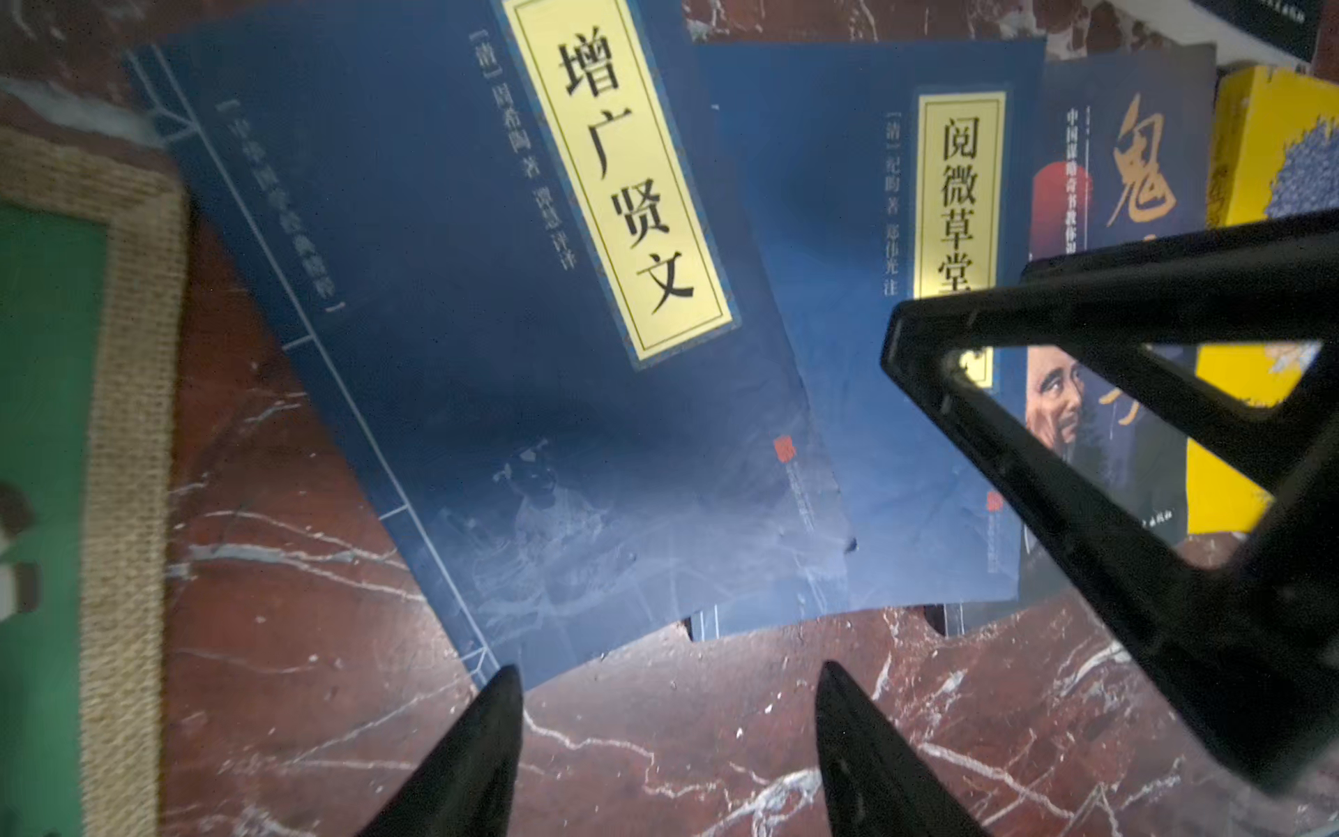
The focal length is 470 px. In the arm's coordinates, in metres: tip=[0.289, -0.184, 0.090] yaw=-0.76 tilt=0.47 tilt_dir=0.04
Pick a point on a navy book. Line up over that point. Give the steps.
Navy book: pixel (1127, 109)
Where the gripper would land: (607, 561)
Gap right in the picture: about 0.210 m
Gap up in the picture: about 0.150 m
Picture right, in the arm's axes = (cos(yaw), sin(yaw)) = (cos(-0.76), sin(-0.76)) = (0.725, -0.689)
Picture up, in the arm's axes = (-sin(yaw), cos(yaw)) = (0.689, 0.725)
Move = gap right * picture right + gap up * picture up = 0.210 * (0.725, -0.689) + 0.150 * (0.689, 0.725) = (0.256, -0.036) m
Target = tip + move = (0.289, -0.184) + (0.256, -0.036) = (0.545, -0.220) m
Distance to move = sqrt(0.256^2 + (-0.036)^2) = 0.259 m
Lined up to begin with (within 0.02 m)? 0.259 >= 0.02, so no
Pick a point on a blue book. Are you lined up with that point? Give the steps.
Blue book: pixel (457, 181)
Where the gripper would land: (607, 561)
Gap right in the picture: about -0.038 m
Gap up in the picture: about 0.104 m
Picture right, in the arm's axes = (cos(yaw), sin(yaw)) = (cos(-0.76), sin(-0.76)) = (0.725, -0.689)
Picture up, in the arm's axes = (-sin(yaw), cos(yaw)) = (0.689, 0.725)
Move = gap right * picture right + gap up * picture up = -0.038 * (0.725, -0.689) + 0.104 * (0.689, 0.725) = (0.044, 0.102) m
Target = tip + move = (0.289, -0.184) + (0.044, 0.102) = (0.333, -0.082) m
Distance to move = sqrt(0.044^2 + 0.102^2) = 0.111 m
Lined up (within 0.02 m)? 0.111 >= 0.02, so no
